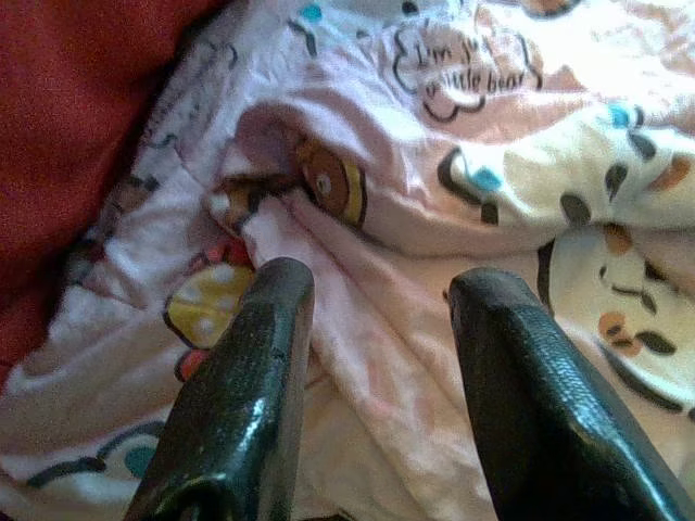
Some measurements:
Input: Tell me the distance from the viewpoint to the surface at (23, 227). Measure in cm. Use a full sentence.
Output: Judging by eye, the surface at (23, 227) is 29.8cm from the camera.
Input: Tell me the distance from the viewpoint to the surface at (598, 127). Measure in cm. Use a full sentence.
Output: Judging by eye, the surface at (598, 127) is 26.2cm from the camera.
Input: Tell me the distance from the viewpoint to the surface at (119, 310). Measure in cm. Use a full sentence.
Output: Judging by eye, the surface at (119, 310) is 29.6cm from the camera.
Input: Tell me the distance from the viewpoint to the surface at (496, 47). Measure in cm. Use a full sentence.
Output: Judging by eye, the surface at (496, 47) is 40.2cm from the camera.
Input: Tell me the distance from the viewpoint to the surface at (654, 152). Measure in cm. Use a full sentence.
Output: Judging by eye, the surface at (654, 152) is 26.2cm from the camera.
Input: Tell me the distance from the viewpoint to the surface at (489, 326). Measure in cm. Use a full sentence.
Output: Judging by eye, the surface at (489, 326) is 7.5cm from the camera.
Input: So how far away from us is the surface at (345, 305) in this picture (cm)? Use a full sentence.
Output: The estimated depth of the surface at (345, 305) from the camera is 27.5cm.
